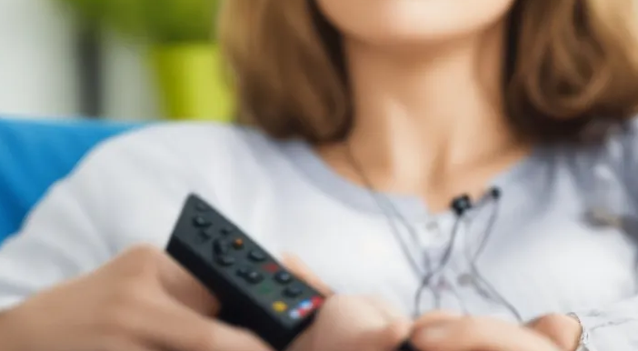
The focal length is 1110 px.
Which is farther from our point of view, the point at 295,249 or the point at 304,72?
the point at 304,72

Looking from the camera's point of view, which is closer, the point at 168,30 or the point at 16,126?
the point at 16,126

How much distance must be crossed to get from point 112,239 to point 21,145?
0.69 ft

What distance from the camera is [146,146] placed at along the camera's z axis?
895mm

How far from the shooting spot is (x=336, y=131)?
959 mm

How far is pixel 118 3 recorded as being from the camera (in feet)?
10.1

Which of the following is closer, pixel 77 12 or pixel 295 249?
pixel 295 249

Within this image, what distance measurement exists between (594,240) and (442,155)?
17cm

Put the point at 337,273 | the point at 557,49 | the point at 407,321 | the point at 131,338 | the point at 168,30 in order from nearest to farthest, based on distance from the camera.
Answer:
the point at 407,321
the point at 131,338
the point at 337,273
the point at 557,49
the point at 168,30

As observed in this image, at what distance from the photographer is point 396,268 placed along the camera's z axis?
0.80 metres

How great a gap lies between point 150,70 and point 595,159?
98.1 inches

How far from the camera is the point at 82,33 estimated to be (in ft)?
11.1

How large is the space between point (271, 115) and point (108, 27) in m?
2.31

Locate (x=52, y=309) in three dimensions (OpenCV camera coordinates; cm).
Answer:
(-13, 7, 55)

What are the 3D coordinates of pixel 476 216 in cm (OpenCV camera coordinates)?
(12, 3, 84)

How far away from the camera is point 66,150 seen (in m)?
1.01

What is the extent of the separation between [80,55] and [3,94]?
0.93 feet

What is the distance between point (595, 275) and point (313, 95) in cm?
31

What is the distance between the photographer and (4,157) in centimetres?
96

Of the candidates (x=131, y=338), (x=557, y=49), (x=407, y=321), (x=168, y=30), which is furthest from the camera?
(x=168, y=30)

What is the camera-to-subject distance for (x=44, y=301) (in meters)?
0.55

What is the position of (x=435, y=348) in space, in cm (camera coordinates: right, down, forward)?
(4, 6, 41)

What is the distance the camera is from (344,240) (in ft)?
2.67
